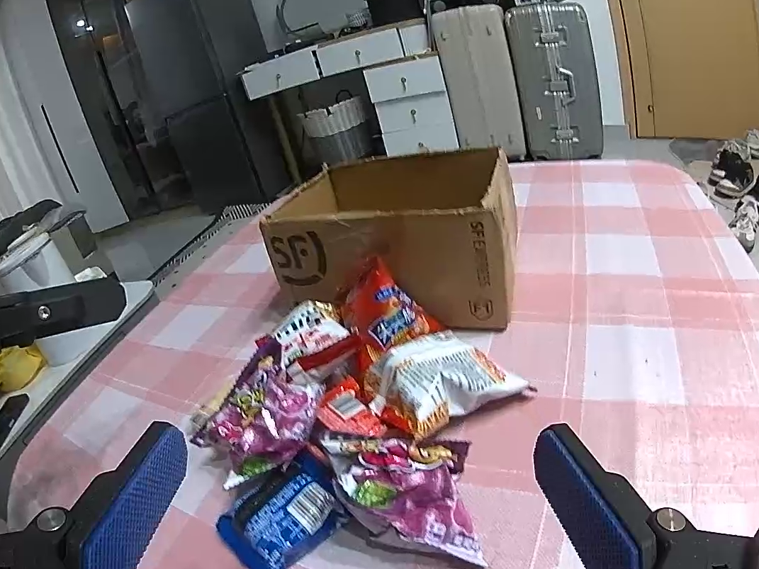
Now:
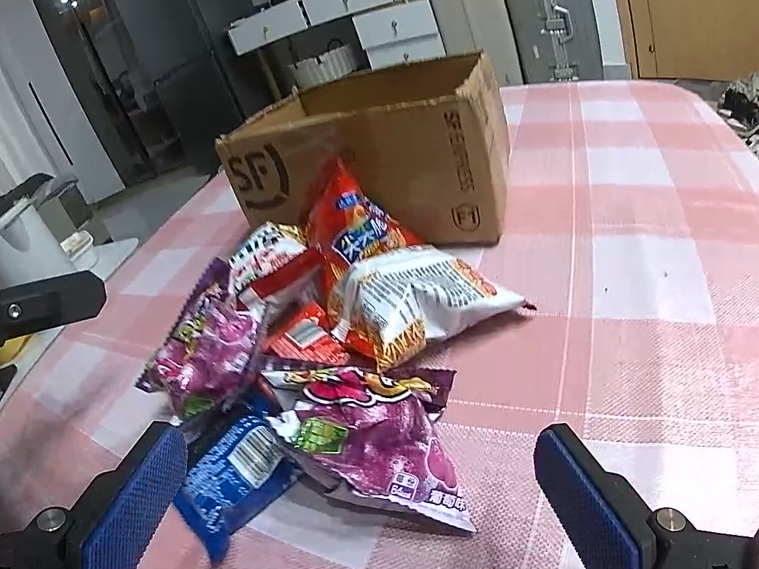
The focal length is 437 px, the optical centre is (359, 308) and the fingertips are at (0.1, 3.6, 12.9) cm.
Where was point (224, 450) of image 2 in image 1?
[282, 502]
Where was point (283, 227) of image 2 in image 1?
[320, 306]
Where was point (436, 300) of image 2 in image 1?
[459, 386]
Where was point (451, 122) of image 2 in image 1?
[475, 230]
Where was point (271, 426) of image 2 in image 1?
[328, 485]
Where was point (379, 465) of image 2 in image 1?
[416, 517]
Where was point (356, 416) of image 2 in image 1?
[402, 480]
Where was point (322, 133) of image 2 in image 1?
[361, 227]
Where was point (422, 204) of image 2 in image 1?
[444, 295]
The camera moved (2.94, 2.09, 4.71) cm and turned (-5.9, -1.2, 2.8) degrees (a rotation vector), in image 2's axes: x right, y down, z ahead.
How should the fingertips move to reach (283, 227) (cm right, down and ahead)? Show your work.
Same point in image 1: (320, 306)
Lens distortion: small
With the camera's turn undone = (320, 306) rotated by (5.9, 1.2, -2.8) degrees = (328, 263)
Shift in x = 328 − 283 = 45 px
Pixels from centre = 328 − 359 = -31 px
Depth = (focal length × move right − pixels from centre × move ahead) ÷ shift = (437 × 2.94 − (-31) × 4.71) ÷ 45 = (1284.78 − (-146.01)) ÷ 45 = 1430.79 ÷ 45 = 31.8 cm
Right of the camera ≈ -5.7 cm
Down from the camera ≈ -6.0 cm
From the fingertips = (right, down, depth) − fingertips = (-5.7, -6.0, 31.8) − (0.1, 3.6, 12.9) = (-5.8, -9.6, 18.9) cm
Would the fingertips close on that exact spot? no
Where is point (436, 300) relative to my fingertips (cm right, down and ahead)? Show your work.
Same point in image 1: (459, 386)
Lens distortion: too large to triangulate
Depth by eye ≈ 20.8 cm
Right of the camera = (x − centre x) × depth ÷ focal length = (436 − 359) × 20.8 ÷ 437 = 3.7 cm
Down from the camera = (y − centre y) × depth ÷ focal length = (300 − 308) × 20.8 ÷ 437 = -0.4 cm
From the fingertips = (right, down, depth) − fingertips = (3.7, -0.4, 20.8) − (0.1, 3.6, 12.9) = (3.6, -4.0, 7.9) cm
Would the fingertips close on that exact spot? no
